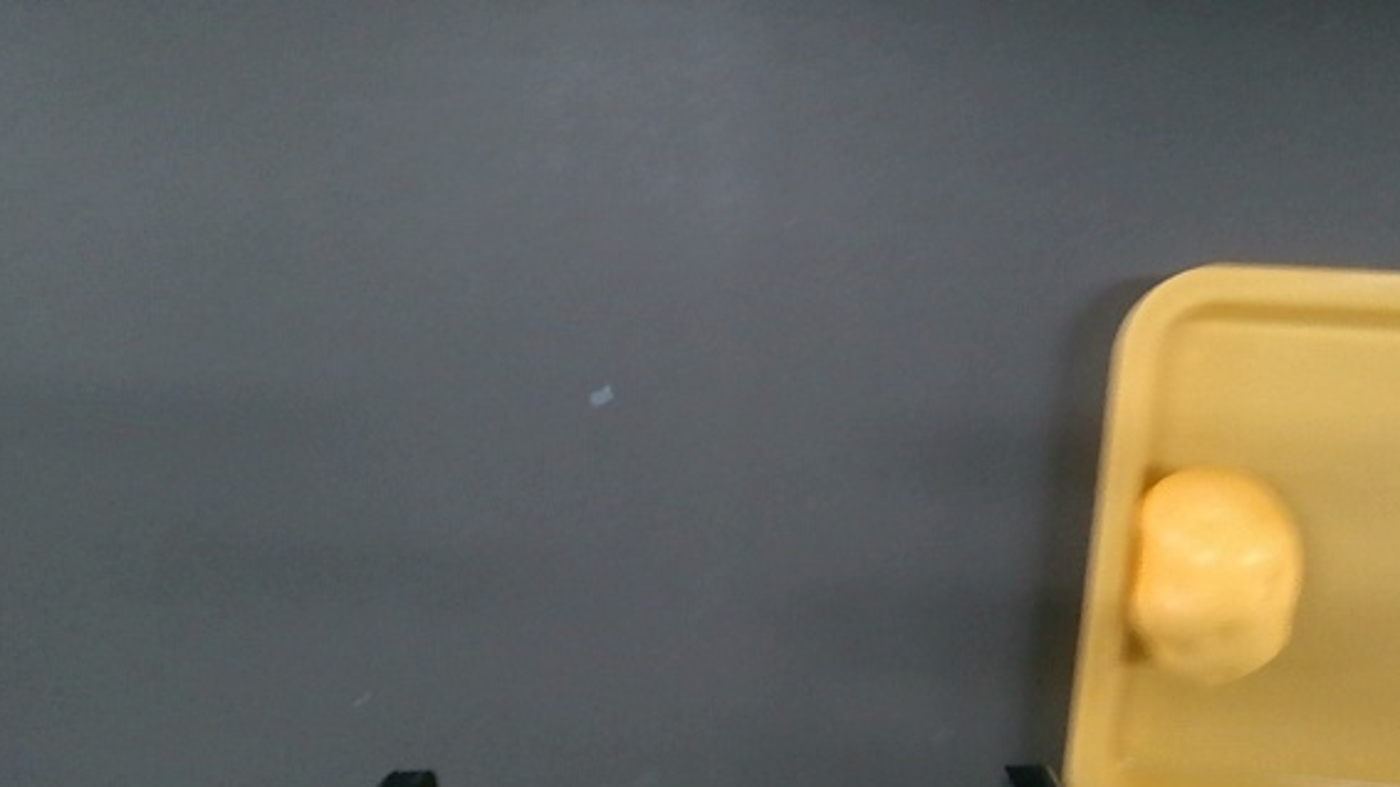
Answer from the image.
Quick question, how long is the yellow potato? 9 cm.
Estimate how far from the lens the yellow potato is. About 38 cm.
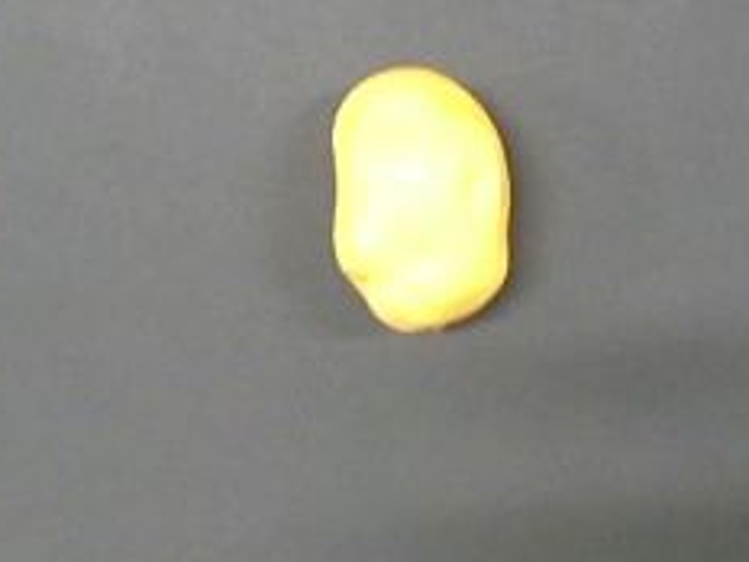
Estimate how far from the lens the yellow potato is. About 43 cm.
